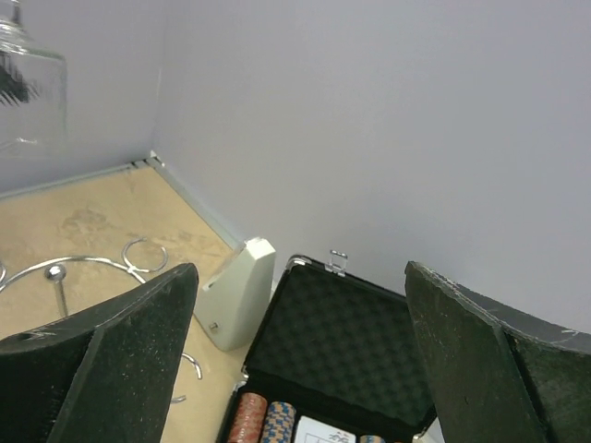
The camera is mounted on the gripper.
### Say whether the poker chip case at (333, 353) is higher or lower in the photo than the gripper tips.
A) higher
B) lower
B)

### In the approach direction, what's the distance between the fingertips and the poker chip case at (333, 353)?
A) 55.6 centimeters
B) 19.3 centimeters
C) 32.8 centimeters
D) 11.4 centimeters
D)

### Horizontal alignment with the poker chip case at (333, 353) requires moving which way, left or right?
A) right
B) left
A)

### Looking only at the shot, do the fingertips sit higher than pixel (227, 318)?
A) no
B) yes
B)

